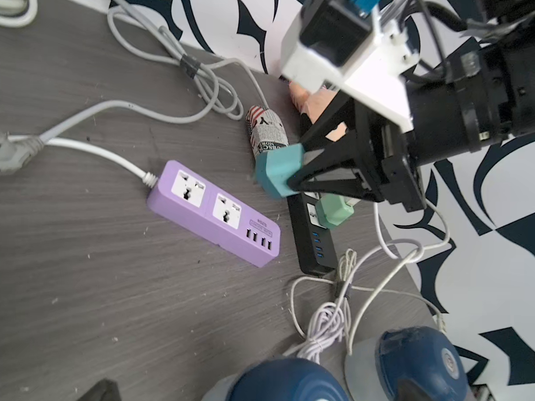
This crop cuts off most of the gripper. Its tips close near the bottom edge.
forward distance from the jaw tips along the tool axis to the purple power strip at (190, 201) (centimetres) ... 23.1
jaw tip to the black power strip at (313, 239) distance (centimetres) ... 33.9
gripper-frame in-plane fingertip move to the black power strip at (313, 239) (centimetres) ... 9.1 to the right and 11.1 down
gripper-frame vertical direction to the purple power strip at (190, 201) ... down
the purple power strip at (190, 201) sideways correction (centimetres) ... 6.2 to the left
